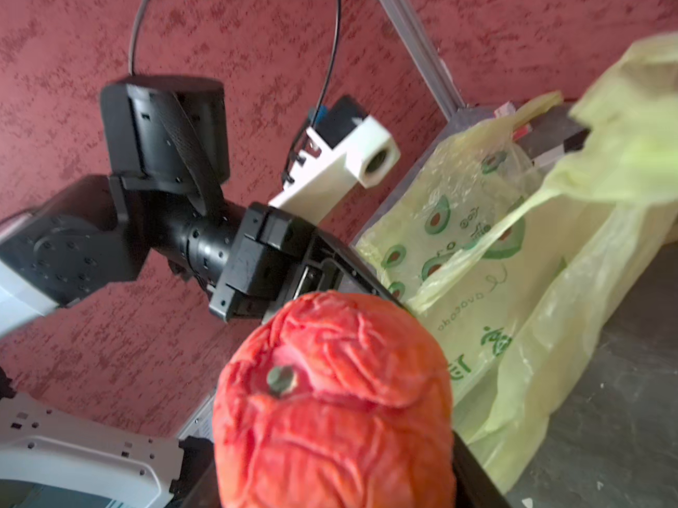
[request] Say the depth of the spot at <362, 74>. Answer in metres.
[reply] around 0.71m
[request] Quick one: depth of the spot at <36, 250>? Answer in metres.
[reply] around 0.22m
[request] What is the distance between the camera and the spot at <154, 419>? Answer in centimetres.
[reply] around 74cm
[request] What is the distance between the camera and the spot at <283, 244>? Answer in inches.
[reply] around 7in
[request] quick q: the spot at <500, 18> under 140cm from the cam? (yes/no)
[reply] yes
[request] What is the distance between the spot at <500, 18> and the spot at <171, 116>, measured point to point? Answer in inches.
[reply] around 23in
